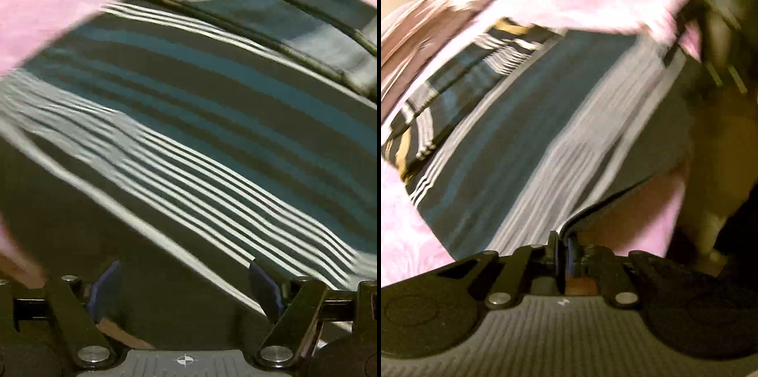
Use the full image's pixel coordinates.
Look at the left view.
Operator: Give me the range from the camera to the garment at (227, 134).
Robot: 27.2 cm.
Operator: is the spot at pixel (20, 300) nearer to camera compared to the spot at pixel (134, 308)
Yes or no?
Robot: Yes.
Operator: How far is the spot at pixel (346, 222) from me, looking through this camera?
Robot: 22.7 cm.
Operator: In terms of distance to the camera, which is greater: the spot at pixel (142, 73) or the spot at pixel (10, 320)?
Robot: The spot at pixel (142, 73).
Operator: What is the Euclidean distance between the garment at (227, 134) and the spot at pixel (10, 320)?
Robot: 23.6 cm.
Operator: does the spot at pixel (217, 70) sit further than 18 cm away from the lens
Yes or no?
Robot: Yes.
